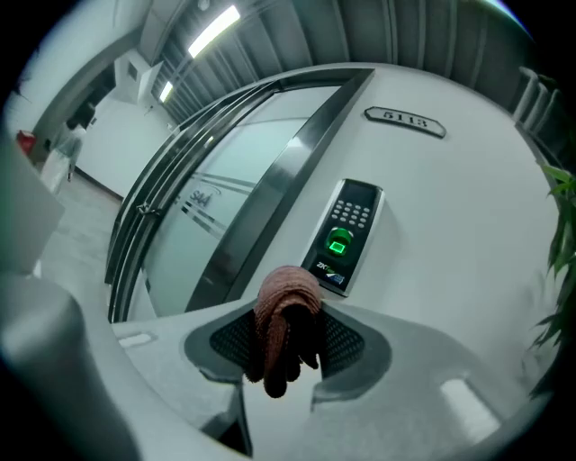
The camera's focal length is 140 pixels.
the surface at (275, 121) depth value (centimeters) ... 60.3
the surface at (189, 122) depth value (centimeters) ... 217.3
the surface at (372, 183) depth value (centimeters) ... 23.8
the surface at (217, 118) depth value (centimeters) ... 81.6
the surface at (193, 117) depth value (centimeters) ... 206.2
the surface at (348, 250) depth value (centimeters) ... 17.5
